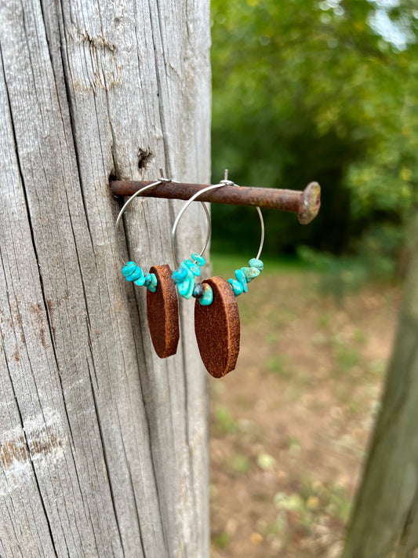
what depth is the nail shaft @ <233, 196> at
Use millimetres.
144 mm
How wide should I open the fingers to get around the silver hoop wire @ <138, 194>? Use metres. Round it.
0.03 m
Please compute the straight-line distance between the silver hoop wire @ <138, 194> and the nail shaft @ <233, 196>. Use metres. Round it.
0.03 m
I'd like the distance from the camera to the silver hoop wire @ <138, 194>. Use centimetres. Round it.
16 cm
